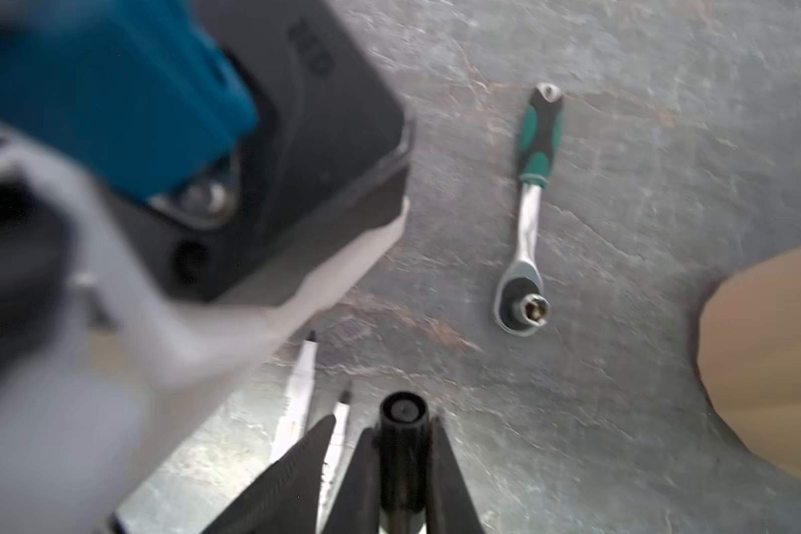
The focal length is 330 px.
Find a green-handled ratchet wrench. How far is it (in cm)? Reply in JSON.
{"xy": [521, 308], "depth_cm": 18.2}
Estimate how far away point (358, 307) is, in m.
0.20
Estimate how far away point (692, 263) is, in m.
0.21
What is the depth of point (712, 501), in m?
0.18
